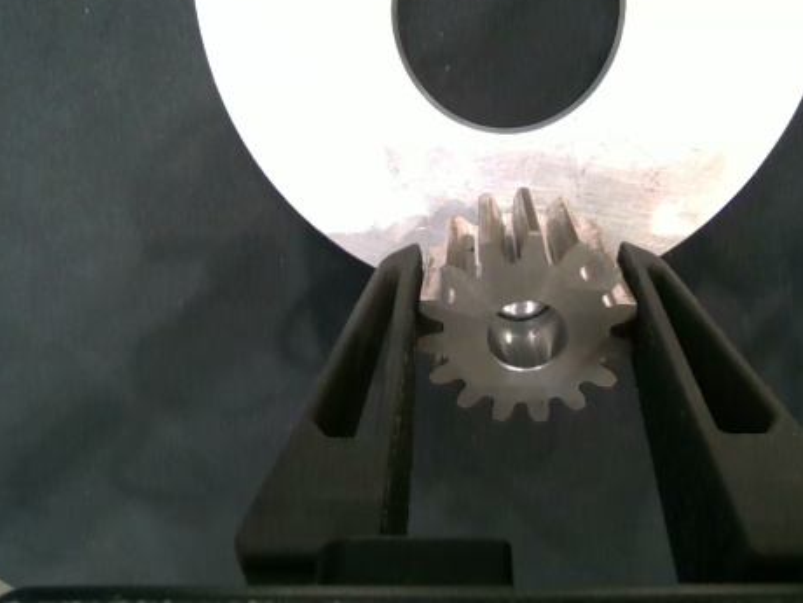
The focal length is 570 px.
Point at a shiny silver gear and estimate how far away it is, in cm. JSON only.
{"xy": [524, 298], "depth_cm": 10.5}
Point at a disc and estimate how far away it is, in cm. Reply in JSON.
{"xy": [377, 165], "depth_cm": 14.4}
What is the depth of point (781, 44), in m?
0.125
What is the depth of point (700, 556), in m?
0.077
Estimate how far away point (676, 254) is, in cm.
15.6
